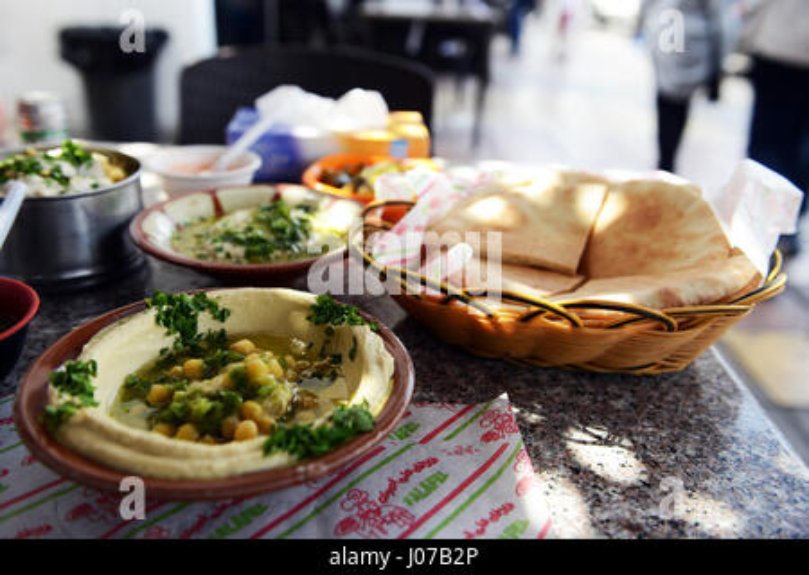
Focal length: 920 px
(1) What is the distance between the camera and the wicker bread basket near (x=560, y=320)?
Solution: 53.2 cm.
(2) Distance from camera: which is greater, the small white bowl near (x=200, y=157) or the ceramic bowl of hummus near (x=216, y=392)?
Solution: The small white bowl.
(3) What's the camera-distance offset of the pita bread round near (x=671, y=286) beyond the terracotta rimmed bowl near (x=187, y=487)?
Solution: 13.6 cm.
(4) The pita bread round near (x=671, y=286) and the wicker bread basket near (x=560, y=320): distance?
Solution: 7.1 cm.
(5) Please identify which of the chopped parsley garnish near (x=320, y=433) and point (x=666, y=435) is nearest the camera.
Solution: The chopped parsley garnish near (x=320, y=433).
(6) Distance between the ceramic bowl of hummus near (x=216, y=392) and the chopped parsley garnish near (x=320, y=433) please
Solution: 7.4 cm.
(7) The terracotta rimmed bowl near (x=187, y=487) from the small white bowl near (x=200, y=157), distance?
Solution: 42.9 cm.
